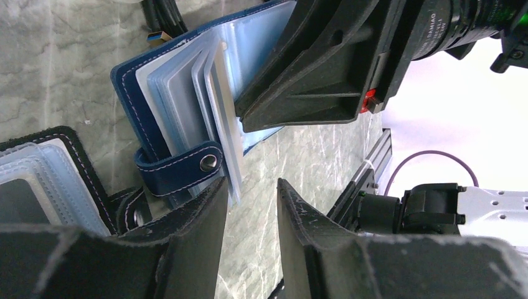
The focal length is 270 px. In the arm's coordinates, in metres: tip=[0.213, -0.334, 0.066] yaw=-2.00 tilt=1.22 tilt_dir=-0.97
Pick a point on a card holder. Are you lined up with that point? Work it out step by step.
Card holder: at (171, 112)
Going straight down, the gripper lands at: (190, 178)
Error right in the image ≈ -0.045 m
Error up in the image ≈ 0.033 m
Image right, in the arm's axes = (cos(yaw), sin(yaw)) = (cos(-2.00), sin(-2.00)) = (-0.416, -0.909)
Image up, in the arm's axes = (-sin(yaw), cos(yaw)) = (0.909, -0.416)
Move = error right × image right + error up × image up = -0.045 × (-0.416, -0.909) + 0.033 × (0.909, -0.416) = (0.049, 0.027) m
Goal = tip + move = (0.213, -0.334) + (0.049, 0.027) = (0.262, -0.307) m
Distance to move = √(0.049² + 0.027²) = 0.056 m
Lined up (within 0.02 m)? 0.056 ≥ 0.02, so no
